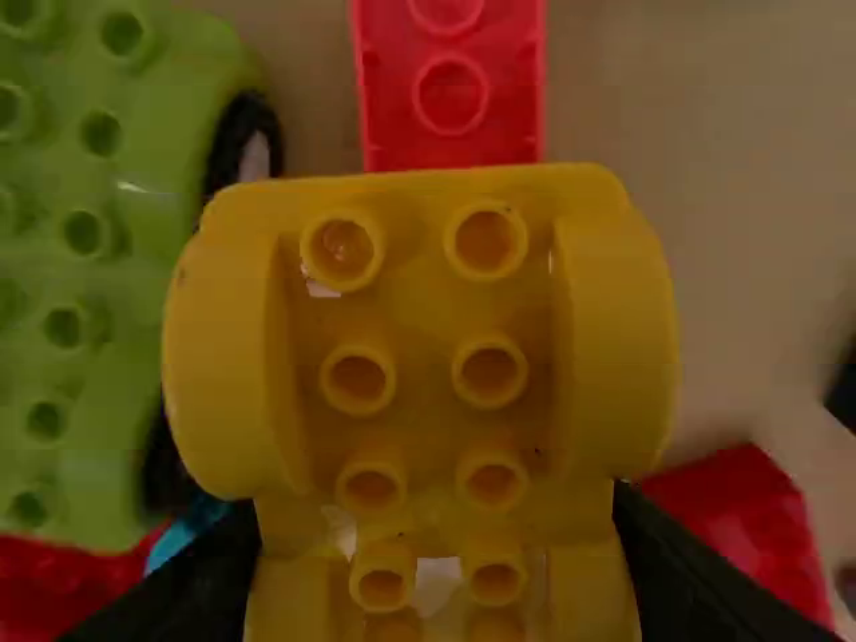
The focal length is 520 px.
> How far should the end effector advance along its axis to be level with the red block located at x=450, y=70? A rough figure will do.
3 cm
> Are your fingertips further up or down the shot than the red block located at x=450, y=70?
down
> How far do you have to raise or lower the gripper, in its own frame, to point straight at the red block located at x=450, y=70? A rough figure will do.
up: 7 cm
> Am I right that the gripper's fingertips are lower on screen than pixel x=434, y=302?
yes
